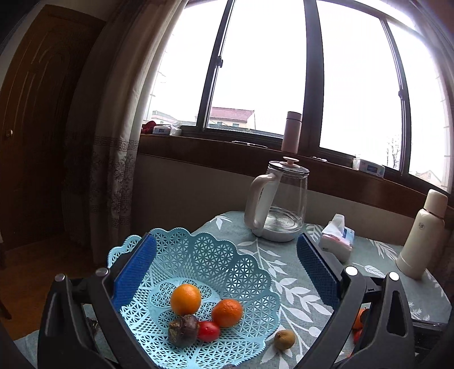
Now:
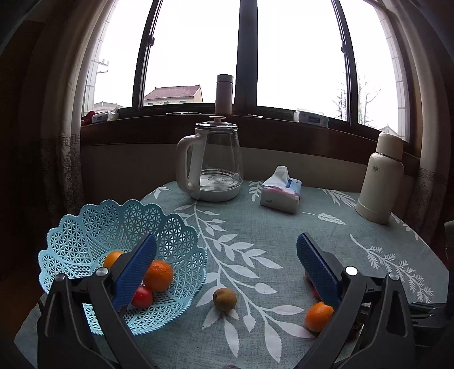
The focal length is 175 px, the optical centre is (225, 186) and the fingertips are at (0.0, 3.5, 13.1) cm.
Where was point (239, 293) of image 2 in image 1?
[295, 334]
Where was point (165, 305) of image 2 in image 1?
[230, 340]
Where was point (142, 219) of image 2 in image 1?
[213, 253]
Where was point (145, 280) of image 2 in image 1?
[213, 315]
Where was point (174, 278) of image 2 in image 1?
[241, 316]
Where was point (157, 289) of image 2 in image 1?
[224, 325]
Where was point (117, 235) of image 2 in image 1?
[183, 264]
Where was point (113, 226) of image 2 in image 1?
[181, 254]
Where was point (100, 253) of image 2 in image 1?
[162, 278]
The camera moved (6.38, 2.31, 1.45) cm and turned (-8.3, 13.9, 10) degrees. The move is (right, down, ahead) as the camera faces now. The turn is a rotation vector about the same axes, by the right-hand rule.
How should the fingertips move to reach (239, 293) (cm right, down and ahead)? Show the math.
Match in image 1: (295, 334)
Lens distortion: too large to triangulate
Depth by eye ≈ 18.9 cm
Right of the camera ≈ 1.8 cm
Down from the camera ≈ 13.4 cm
From the fingertips = (right, down, depth) - fingertips = (1.8, 13.4, 18.9) - (0.0, 3.5, 13.1) = (1.8, 9.9, 5.8) cm
Would the fingertips close on that exact spot? no
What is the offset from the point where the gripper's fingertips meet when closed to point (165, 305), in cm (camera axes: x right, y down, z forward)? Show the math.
Match in image 1: (230, 340)
Lens distortion: too large to triangulate
Depth by eye ≈ 14.9 cm
Right of the camera ≈ -6.5 cm
Down from the camera ≈ 12.9 cm
From the fingertips = (right, down, depth) - fingertips = (-6.5, 12.9, 14.9) - (0.0, 3.5, 13.1) = (-6.5, 9.4, 1.8) cm
Would the fingertips close on that exact spot? no
